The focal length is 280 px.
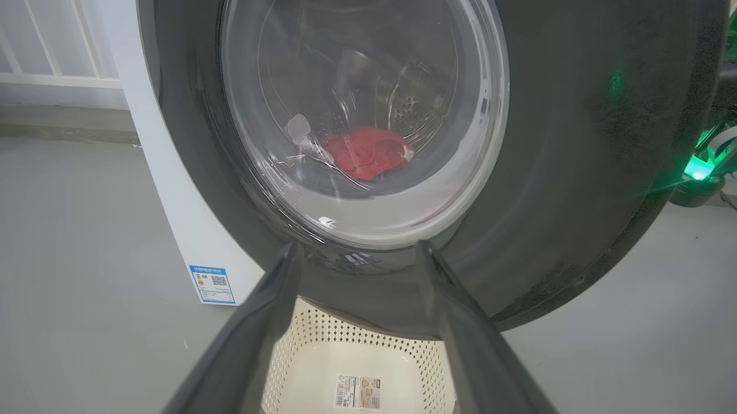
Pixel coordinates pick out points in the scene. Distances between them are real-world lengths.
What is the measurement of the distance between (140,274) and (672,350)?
1.286 meters

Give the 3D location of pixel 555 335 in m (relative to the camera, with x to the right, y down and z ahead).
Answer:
(0.441, 0.275, 0.649)

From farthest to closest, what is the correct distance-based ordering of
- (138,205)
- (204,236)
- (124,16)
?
1. (138,205)
2. (204,236)
3. (124,16)

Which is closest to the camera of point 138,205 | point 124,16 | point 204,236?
point 124,16

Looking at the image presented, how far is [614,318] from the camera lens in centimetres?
72.3

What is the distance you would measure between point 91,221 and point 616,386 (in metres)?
1.276

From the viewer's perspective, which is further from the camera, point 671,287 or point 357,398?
point 671,287

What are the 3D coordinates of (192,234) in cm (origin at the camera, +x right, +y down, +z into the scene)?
(-30.0, 2.5, 46.6)

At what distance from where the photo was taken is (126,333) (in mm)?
488

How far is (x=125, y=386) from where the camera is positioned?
0.427 m

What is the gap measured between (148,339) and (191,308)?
0.281ft

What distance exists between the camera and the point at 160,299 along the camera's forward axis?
550 millimetres

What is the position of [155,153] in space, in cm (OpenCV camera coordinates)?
(-29.9, -9.3, 38.2)

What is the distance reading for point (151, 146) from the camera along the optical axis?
376 mm

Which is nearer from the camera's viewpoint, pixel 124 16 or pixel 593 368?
pixel 124 16

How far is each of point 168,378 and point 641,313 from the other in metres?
1.140

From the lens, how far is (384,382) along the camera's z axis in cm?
50.2

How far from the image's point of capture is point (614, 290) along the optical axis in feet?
2.646

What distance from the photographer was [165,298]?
1.824 ft

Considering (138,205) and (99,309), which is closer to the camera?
(99,309)

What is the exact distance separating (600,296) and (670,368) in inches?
8.51

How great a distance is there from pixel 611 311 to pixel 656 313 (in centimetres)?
16.0

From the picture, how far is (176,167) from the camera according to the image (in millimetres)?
395
